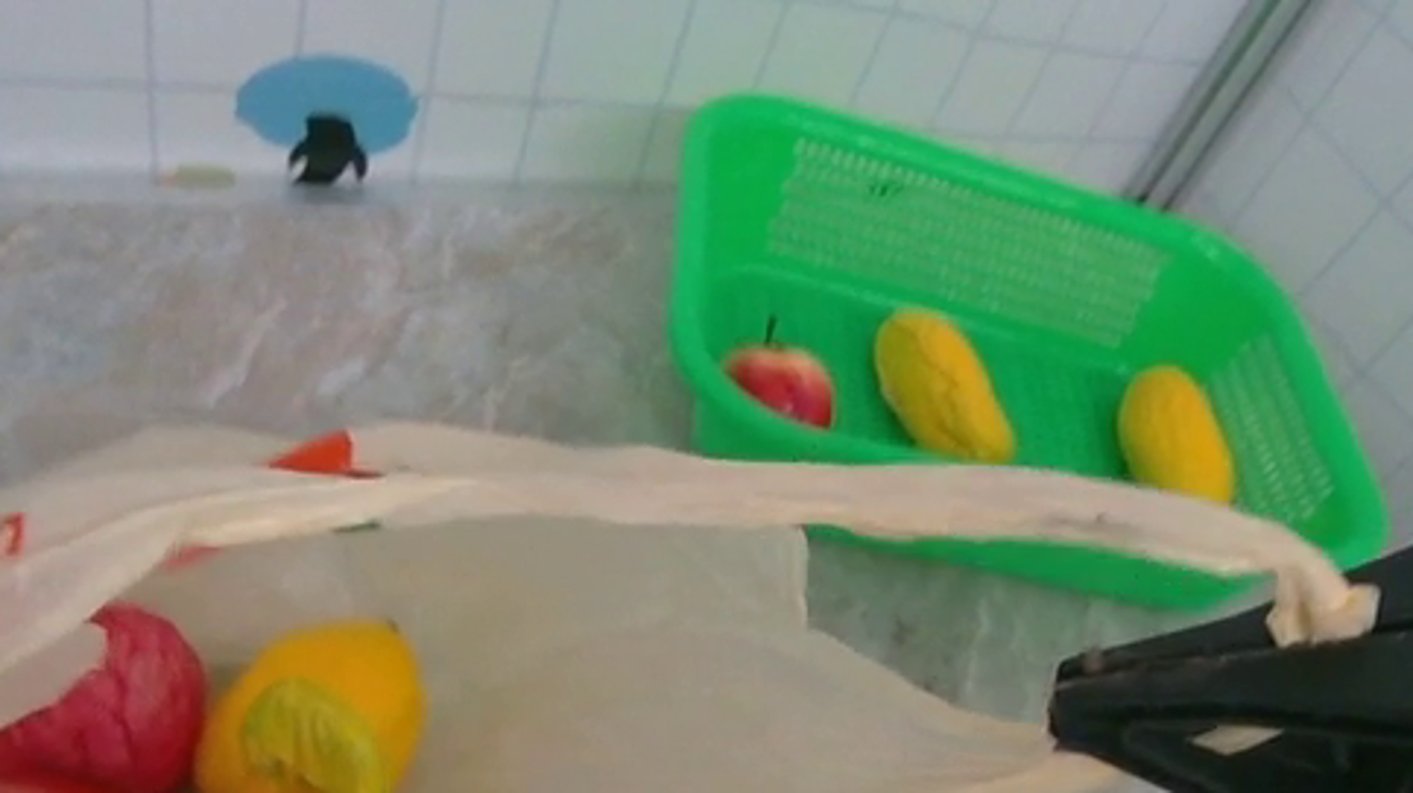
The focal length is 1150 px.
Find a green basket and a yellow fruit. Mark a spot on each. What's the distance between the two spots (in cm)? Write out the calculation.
Green basket: at (823, 220), depth ≈ 66.4 cm
Yellow fruit: at (934, 381), depth ≈ 60.4 cm
Offset in the image plane ≈ 11.7 cm
Depth offset = 66.4 - 60.4 = 6.0 cm
Distance = sqrt(offset in the image plane^2 + depth offset^2) = sqrt(11.7^2 + 6.0^2) = 13.1 cm
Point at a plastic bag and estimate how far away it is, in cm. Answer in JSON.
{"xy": [604, 601], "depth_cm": 33.0}
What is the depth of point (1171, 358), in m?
0.722
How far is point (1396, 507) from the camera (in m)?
0.816
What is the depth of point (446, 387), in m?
0.549
